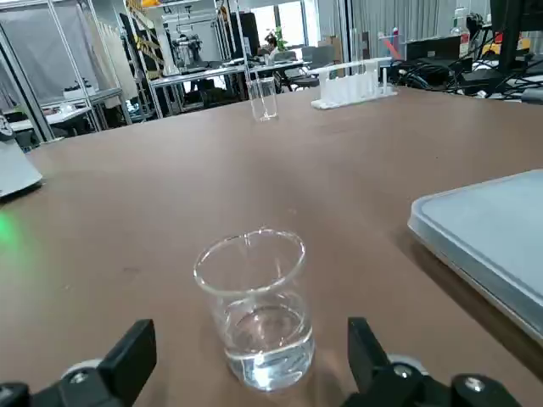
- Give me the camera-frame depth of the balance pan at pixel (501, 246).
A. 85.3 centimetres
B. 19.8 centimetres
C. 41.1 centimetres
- B
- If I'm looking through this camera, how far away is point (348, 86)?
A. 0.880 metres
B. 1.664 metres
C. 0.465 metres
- A
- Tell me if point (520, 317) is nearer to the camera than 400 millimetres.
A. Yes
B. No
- A
